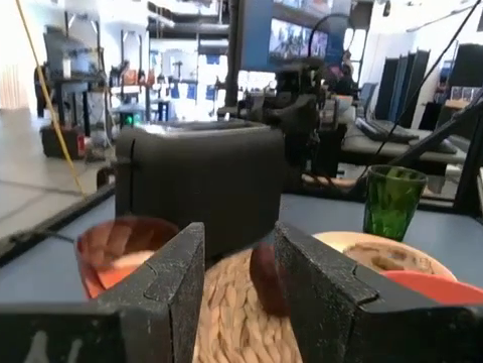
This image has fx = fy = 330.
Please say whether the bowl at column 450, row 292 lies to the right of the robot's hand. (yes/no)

Yes.

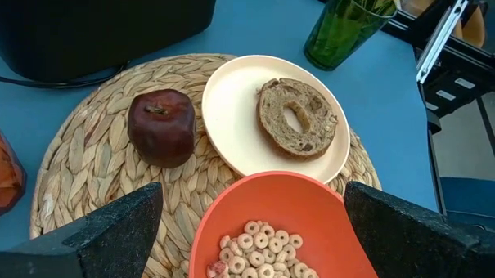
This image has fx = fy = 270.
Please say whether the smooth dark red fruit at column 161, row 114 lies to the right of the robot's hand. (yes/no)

No.

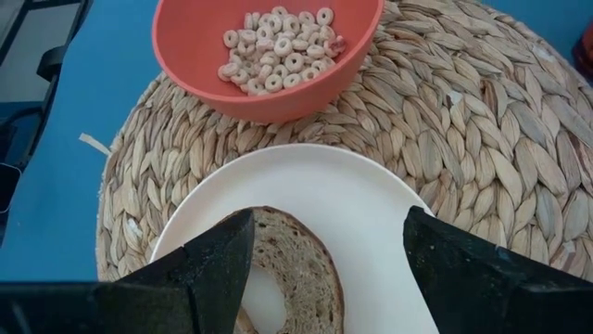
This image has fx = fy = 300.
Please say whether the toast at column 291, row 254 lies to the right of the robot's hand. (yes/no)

No.

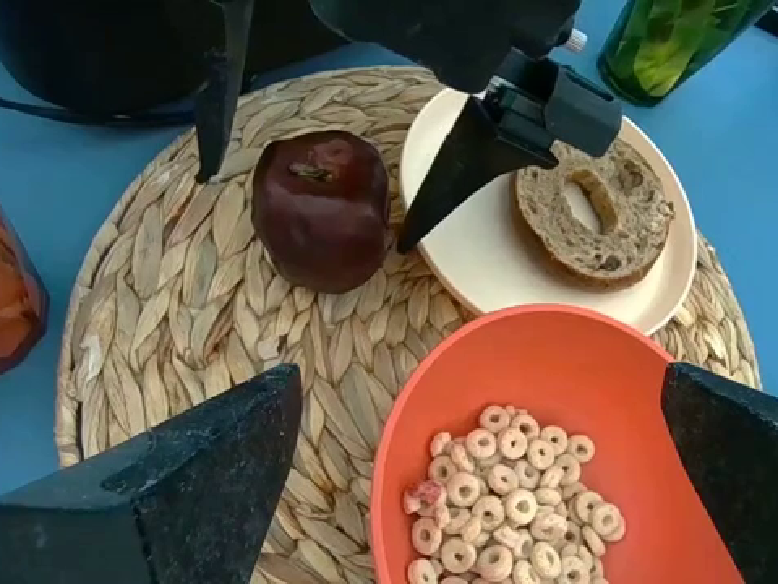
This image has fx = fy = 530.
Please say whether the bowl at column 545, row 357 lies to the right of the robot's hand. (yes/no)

Yes.

